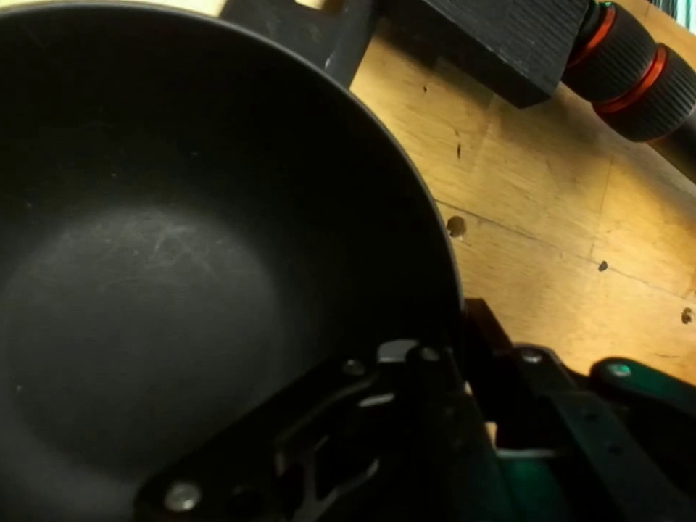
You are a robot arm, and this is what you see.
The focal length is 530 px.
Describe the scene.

A large, dark, round piece of cookware with light scratches sits on a worn wooden surface. Black gripper parts with metal screws reach in from the bottom, and a black ribbed object with red-orange rings is at the top right.

Distance of pixel x=299, y=196 from the lens (centimetres)? A rough figure will do.

17 centimetres

Which of pixel x=81, y=227 and pixel x=678, y=146 is at the greater distance from the camera?

pixel x=678, y=146

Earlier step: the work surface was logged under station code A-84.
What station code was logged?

The station code logged was A-84.

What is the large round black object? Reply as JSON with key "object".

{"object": "pan"}

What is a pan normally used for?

A pan is normally used for cooking food on a stove.

Quick one: depth of the bowl seen at x=143, y=290 (centimetres)? A rough figure will do.

17 centimetres

